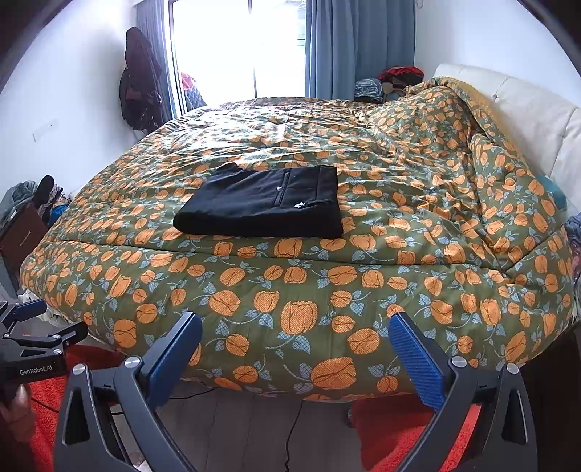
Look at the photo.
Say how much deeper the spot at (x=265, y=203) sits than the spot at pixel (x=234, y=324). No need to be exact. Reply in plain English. Something like 134 millimetres.
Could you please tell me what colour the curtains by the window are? The curtains are a greyish blue.
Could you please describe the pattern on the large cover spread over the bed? It has a pattern of orange leaf-like or pumpkin-like shapes on a dark green background.
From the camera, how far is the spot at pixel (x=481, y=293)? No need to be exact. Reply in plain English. The camera is 264 millimetres from the spot at pixel (x=481, y=293).
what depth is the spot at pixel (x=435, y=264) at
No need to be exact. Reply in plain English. I'd estimate 328 millimetres.
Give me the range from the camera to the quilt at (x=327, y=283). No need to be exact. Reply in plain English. Looks like 316 millimetres.
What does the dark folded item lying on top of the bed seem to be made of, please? Some kind of fabric
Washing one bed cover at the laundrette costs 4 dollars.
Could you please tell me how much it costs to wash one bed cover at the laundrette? It costs 4 dollars to wash one bed cover.
